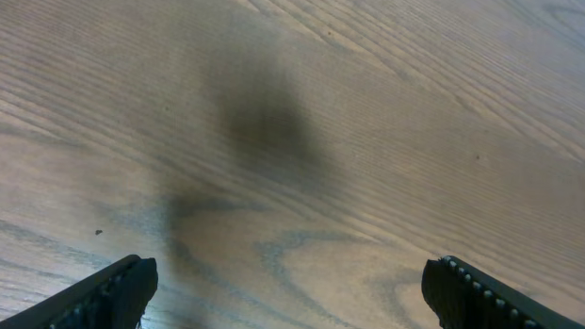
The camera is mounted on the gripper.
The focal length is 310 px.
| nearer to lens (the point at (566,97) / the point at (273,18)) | The point at (273,18). |
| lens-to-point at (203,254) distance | 23.0 centimetres. |
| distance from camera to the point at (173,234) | 22.7 centimetres. |
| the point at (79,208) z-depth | 21.3 centimetres. |
